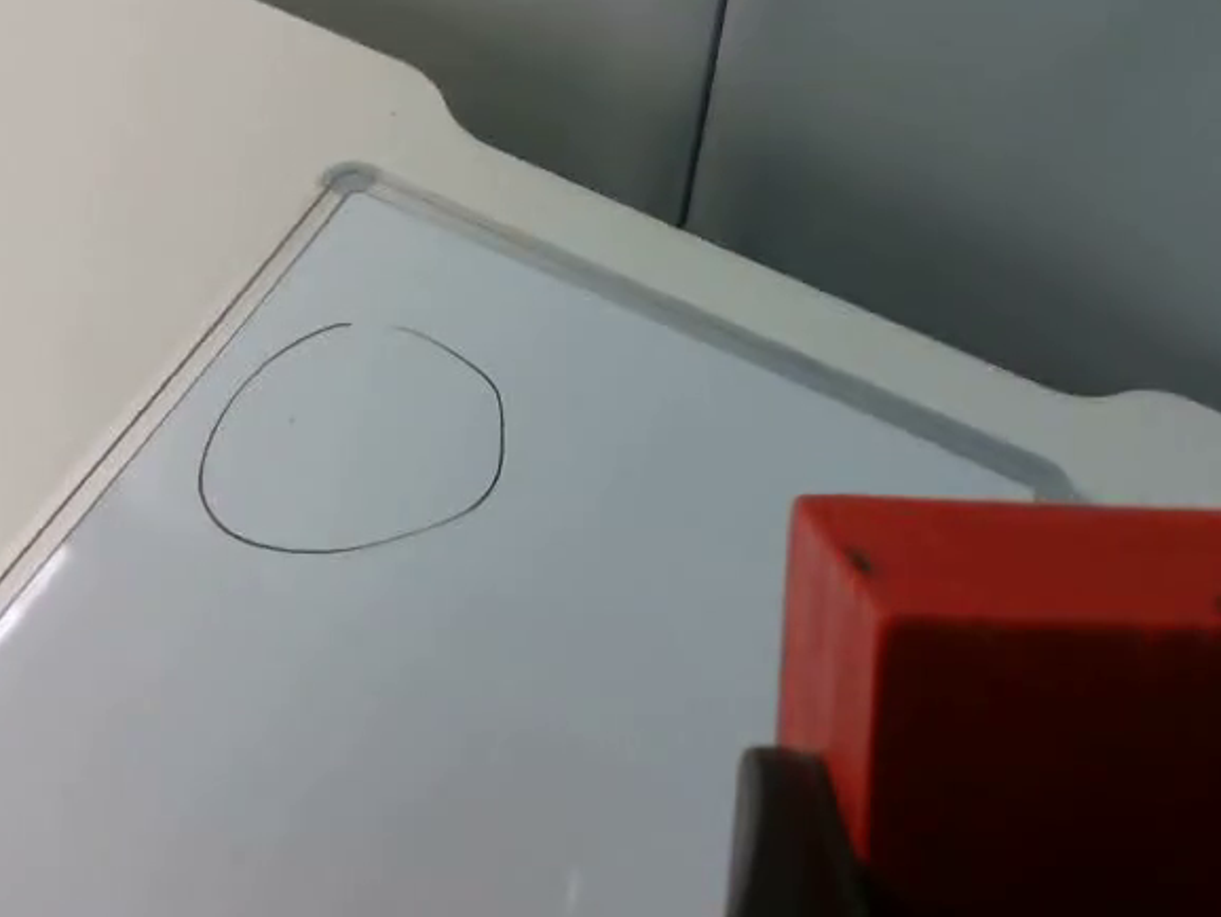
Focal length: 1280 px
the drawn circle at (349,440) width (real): 13.0cm
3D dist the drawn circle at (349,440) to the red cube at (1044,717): 50.3cm
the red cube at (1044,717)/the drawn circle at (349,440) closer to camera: The red cube
